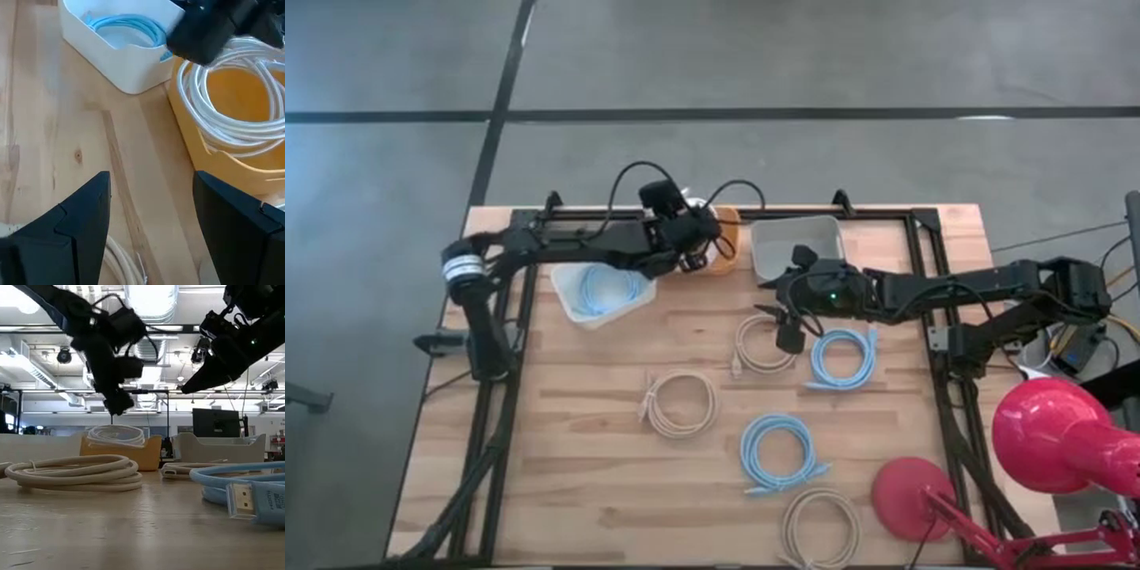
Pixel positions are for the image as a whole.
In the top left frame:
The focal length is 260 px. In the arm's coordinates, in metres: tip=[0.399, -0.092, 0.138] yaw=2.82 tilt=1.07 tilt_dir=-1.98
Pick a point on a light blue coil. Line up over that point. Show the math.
Light blue coil: pixel (122, 28)
Going straight down, the gripper lands at: (118, 273)
Offset right in the picture ≈ -0.014 m
Offset up in the picture ≈ 0.385 m
Picture right, in the arm's axes = (cos(yaw), sin(yaw)) = (cos(2.82), sin(2.82)) = (-0.949, 0.316)
Picture up, in the arm's axes = (-sin(yaw), cos(yaw)) = (-0.316, -0.949)
Move = offset right × picture right + offset up × picture up = -0.014 × (-0.949, 0.316) + 0.385 × (-0.316, -0.949) = (-0.108, -0.370) m
Target = tip + move = (0.399, -0.092) + (-0.108, -0.370) = (0.291, -0.462) m
Distance to move = √((-0.108)² + (-0.370)²) = 0.385 m
Lined up before moving (within 0.02 m)? 0.385 ≥ 0.02, so no
